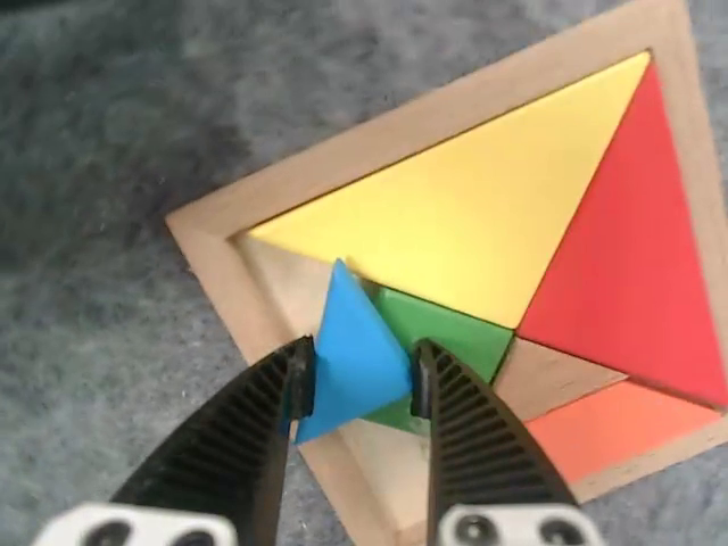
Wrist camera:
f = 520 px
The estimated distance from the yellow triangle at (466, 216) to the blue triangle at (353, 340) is 4 centimetres.
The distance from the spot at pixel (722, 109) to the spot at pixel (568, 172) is 5 centimetres.
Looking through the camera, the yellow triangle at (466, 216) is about 12 centimetres away.
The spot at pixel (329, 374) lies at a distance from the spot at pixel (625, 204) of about 8 centimetres.
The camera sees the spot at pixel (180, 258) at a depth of 13 centimetres.
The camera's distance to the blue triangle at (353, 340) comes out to 12 centimetres.
